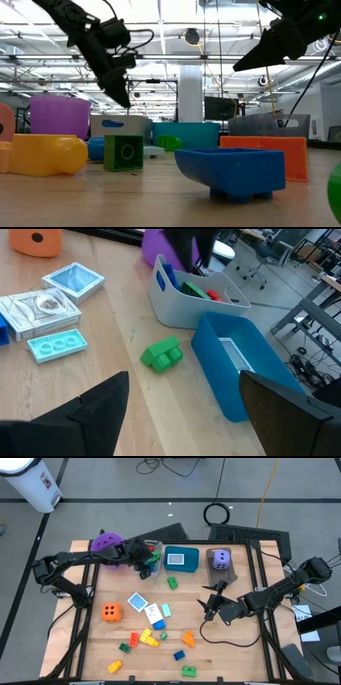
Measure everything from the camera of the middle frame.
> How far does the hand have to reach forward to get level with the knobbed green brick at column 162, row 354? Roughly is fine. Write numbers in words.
eighteen centimetres
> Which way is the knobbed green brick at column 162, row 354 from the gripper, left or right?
left
